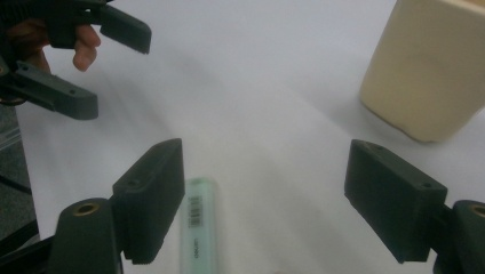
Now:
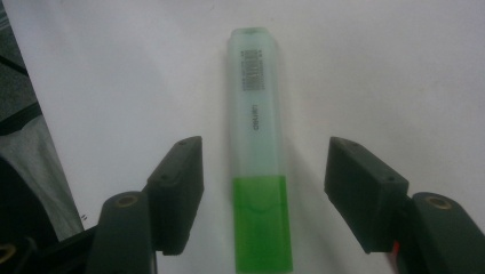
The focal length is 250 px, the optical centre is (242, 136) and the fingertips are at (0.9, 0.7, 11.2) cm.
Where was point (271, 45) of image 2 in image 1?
[210, 189]
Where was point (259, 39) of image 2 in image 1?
[200, 188]
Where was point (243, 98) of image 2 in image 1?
[188, 233]
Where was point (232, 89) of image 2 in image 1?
[182, 226]
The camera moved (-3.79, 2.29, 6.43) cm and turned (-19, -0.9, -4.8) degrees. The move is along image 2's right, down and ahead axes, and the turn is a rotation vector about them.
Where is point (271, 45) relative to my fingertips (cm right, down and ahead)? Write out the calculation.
Match in image 1: (210, 189)
Lens distortion: small
Corrected for the turn = (210, 189) rotated by (19, 0.9, 4.8) degrees = (214, 103)
Shift in y = 103 − 45 = 58 px
Pixels from centre = 103 − 136 = -33 px
Depth = (focal length × move down − pixels from centre × move ahead) ÷ shift = (250 × 2.29 − (-33) × 6.43) ÷ 58 = (572.5 − (-212.19)) ÷ 58 = 784.69 ÷ 58 = 13.5 cm
Right of the camera = (x − centre x) × depth ÷ focal length = (271 − 242) × 13.5 ÷ 250 = 1.6 cm
Down from the camera = (y − centre y) × depth ÷ focal length = (45 − 136) × 13.5 ÷ 250 = -4.9 cm
From the fingertips = (right, down, depth) − fingertips = (1.6, -4.9, 13.5) − (0.9, 0.7, 11.2) = (0.7, -5.6, 2.3) cm
Would closing now pinch that exact spot? no
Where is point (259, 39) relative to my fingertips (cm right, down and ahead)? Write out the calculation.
Match in image 1: (200, 188)
Lens distortion: small
Corrected for the turn = (200, 188) rotated by (19, 0.9, 4.8) degrees = (204, 101)
Shift in y = 101 − 39 = 62 px
Pixels from centre = 101 − 136 = -35 px
Depth = (focal length × move down − pixels from centre × move ahead) ÷ shift = (250 × 2.29 − (-35) × 6.43) ÷ 62 = (572.5 − (-225.05)) ÷ 62 = 797.55 ÷ 62 = 12.9 cm
Right of the camera = (x − centre x) × depth ÷ focal length = (259 − 242) × 12.9 ÷ 250 = 0.9 cm
Down from the camera = (y − centre y) × depth ÷ focal length = (39 − 136) × 12.9 ÷ 250 = -5.0 cm
From the fingertips = (right, down, depth) − fingertips = (0.9, -5.0, 12.9) − (0.9, 0.7, 11.2) = (0.0, -5.7, 1.7) cm
Would closing now pinch that exact spot? no
